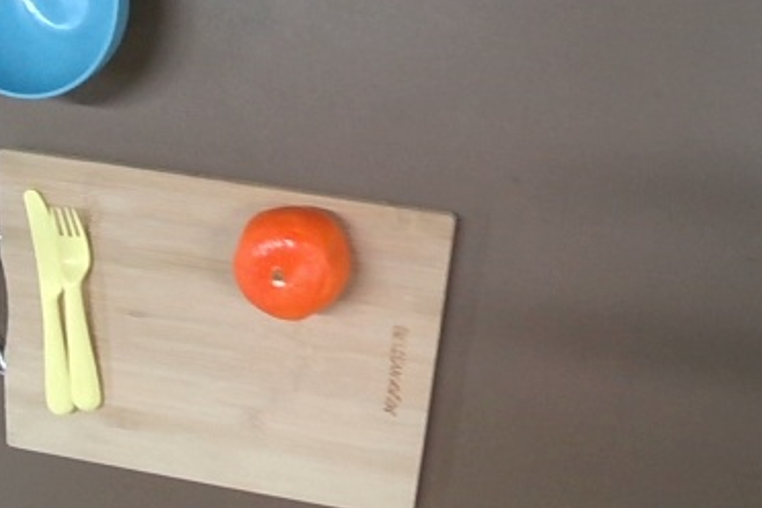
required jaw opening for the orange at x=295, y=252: 75 mm
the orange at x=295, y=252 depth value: 499 mm
